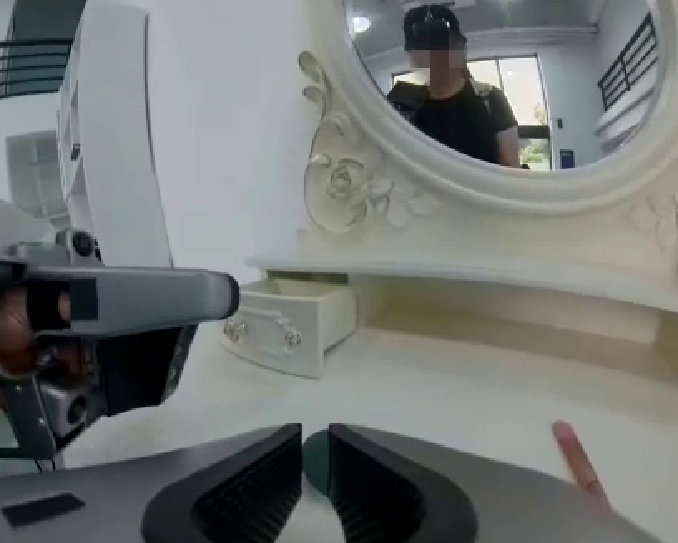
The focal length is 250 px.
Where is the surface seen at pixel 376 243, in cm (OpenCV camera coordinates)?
(5.6, -4.3, 37.8)

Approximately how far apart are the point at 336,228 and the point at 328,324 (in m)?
0.203

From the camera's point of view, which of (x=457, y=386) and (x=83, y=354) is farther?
(x=457, y=386)

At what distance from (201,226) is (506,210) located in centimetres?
73.8

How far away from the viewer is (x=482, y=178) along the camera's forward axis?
0.893 ft

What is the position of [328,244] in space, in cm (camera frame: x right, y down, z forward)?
(-1.8, -4.5, 42.0)

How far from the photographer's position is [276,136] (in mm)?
473

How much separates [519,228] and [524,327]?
0.122 metres

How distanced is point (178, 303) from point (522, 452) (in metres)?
0.220

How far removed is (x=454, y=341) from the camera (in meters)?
0.270

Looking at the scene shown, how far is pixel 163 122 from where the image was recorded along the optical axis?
2.220 ft

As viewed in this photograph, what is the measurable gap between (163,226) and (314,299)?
0.904m

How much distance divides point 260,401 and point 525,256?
1.114ft

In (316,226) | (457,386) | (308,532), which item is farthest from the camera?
(316,226)

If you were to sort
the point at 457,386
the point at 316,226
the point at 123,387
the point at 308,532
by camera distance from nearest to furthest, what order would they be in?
the point at 308,532
the point at 123,387
the point at 457,386
the point at 316,226

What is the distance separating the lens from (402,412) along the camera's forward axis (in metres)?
0.172

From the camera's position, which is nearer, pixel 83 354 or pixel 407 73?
pixel 83 354

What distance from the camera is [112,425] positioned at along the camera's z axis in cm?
15.0

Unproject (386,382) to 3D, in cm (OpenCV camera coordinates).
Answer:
(4.4, 9.8, 21.0)

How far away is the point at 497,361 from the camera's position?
0.224 m

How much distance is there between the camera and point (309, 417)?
6.79 inches

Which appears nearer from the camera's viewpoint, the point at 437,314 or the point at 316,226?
the point at 437,314

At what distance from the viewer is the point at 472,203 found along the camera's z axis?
0.960 feet
